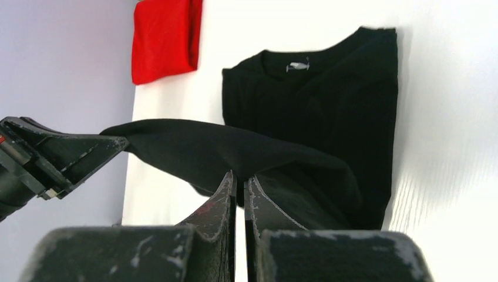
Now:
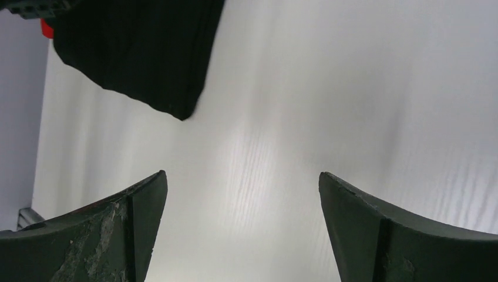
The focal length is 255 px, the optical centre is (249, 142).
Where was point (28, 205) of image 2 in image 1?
[119, 222]
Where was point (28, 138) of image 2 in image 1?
[117, 166]
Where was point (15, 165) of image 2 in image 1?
[108, 188]
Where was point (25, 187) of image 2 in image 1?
[115, 206]
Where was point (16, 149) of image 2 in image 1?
[109, 175]
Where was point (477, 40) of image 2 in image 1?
out of view
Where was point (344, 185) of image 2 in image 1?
on the gripper
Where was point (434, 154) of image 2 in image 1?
out of view
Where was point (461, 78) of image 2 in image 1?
out of view
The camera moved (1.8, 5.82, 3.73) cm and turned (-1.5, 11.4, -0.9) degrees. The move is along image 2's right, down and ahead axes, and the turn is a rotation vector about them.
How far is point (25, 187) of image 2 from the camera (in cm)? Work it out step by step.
Same point in image 1: (115, 206)
Lens distortion: small
Corrected for the turn = (115, 206) rotated by (1.5, -11.4, 0.9) degrees = (42, 205)
Disparity in y = 205 − 187 = 18 px
Pixels from centre = 205 − 142 = 63 px
Depth = (focal length × move down − pixels from centre × move ahead) / disparity = (255 × 5.82 − 63 × 3.73) / 18 = (1484.1 − 234.99) / 18 = 1249.11 / 18 = 69.4 cm
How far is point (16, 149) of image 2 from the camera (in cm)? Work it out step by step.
Same point in image 1: (109, 175)
Lens distortion: small
Corrected for the turn = (109, 175) rotated by (1.5, -11.4, 0.9) degrees = (34, 170)
Disparity in y = 170 − 149 = 21 px
Pixels from centre = 170 − 142 = 28 px
Depth = (focal length × move down − pixels from centre × move ahead) / disparity = (255 × 5.82 − 28 × 3.73) / 21 = (1484.1 − 104.44) / 21 = 1379.66 / 21 = 65.7 cm
